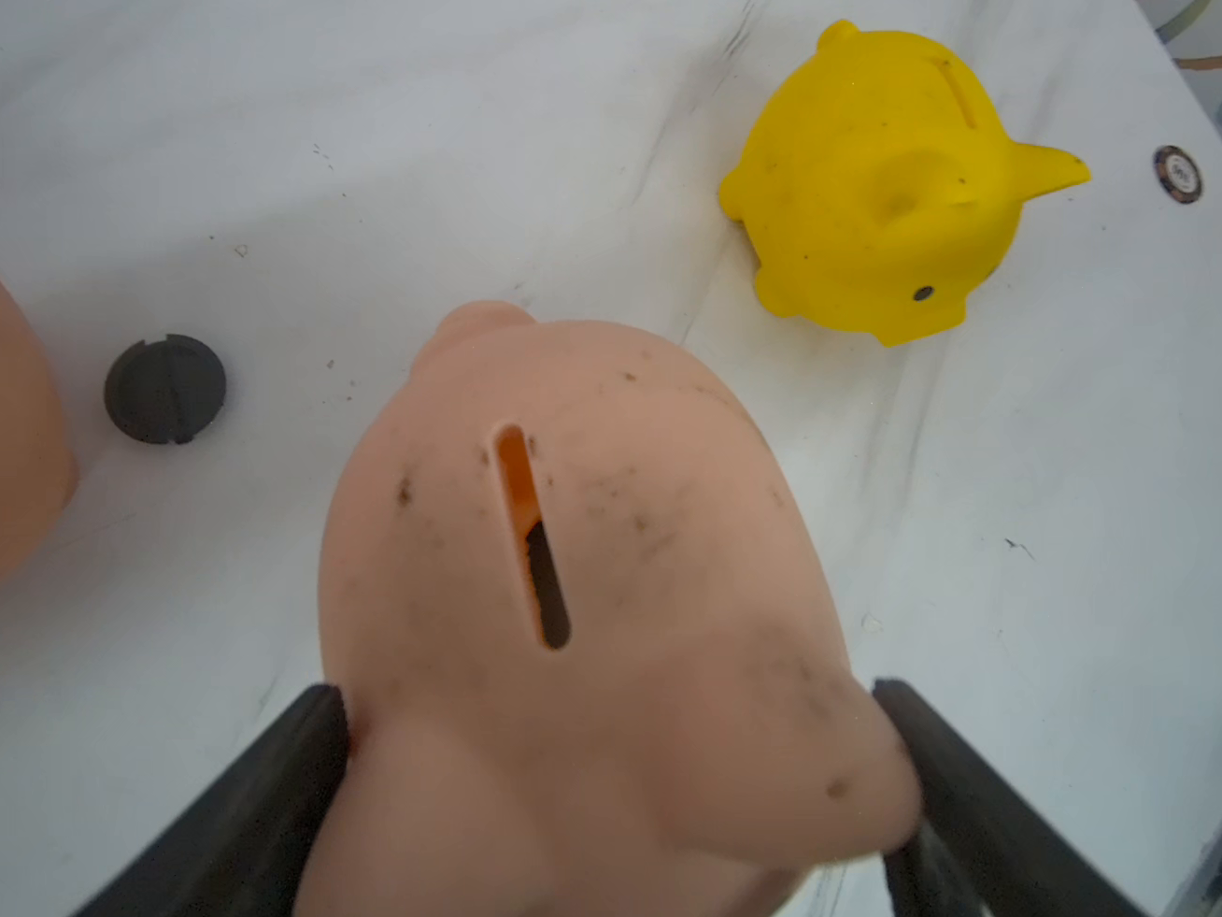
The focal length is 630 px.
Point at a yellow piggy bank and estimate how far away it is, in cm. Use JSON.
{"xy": [879, 182], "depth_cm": 21.8}
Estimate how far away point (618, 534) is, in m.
0.085
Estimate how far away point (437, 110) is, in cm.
27.3
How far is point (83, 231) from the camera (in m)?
0.221
